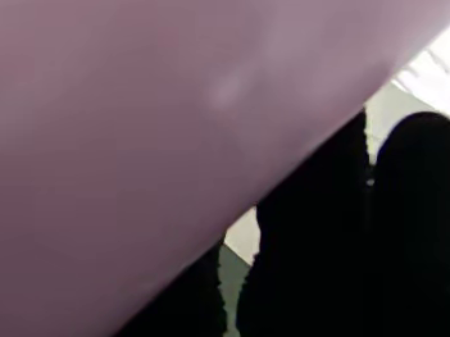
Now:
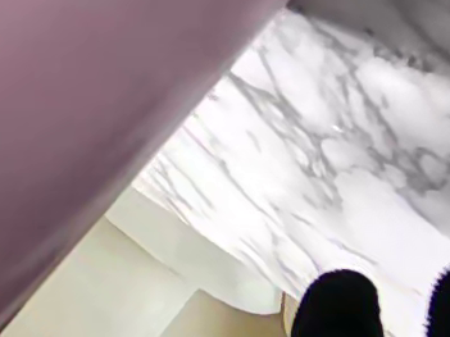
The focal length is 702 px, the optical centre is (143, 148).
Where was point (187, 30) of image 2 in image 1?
moved
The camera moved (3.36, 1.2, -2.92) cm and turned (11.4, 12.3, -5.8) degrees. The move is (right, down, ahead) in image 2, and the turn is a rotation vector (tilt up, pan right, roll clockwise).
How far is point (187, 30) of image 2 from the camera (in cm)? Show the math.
Match in image 1: it moved, so can't triangulate
Estimated depth ≈ 11.9 cm
